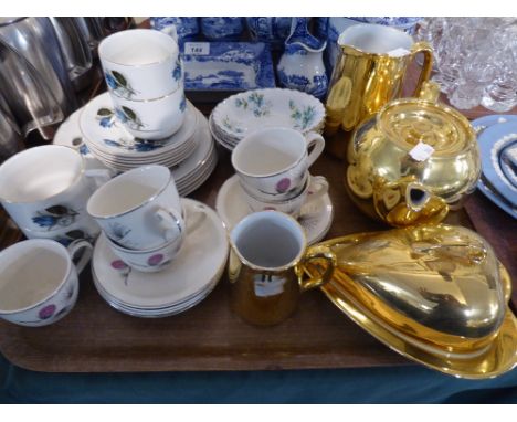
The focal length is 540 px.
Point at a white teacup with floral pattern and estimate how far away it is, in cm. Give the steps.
Position in the image: (139, 208)
Edges: (87, 203), (181, 212)
Apparent size = √((181 - 87)² + (212 - 203)²) = 94 px
True size ≈ 9.3 cm
Depth = focal length · true size / apparent size = 540 · 9.3 / 94 = 53.4 cm
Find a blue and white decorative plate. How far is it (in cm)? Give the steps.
Position in the image: (228, 66)
Edges: (185, 65), (272, 67)
Apparent size = √((272 - 185)² + (67 - 65)²) = 87 px
True size ≈ 13.4 cm
Depth = focal length · true size / apparent size = 540 · 13.4 / 87 = 83.2 cm
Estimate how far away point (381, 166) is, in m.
0.572
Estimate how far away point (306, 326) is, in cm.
55.4
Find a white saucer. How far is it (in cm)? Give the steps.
Position in the image: (172, 277)
Edges: (102, 295), (228, 250)
Apparent size = √((228 - 102)² + (295 - 250)²) = 134 px
True size ≈ 13.9 cm
Depth = focal length · true size / apparent size = 540 · 13.9 / 134 = 56.0 cm
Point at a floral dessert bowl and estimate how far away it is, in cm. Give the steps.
Position in the image: (266, 113)
Edges: (212, 117), (324, 107)
Apparent size = √((324 - 212)² + (117 - 107)²) = 112 px
True size ≈ 15.1 cm
Depth = focal length · true size / apparent size = 540 · 15.1 / 112 = 72.8 cm
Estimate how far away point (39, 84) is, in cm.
74.5
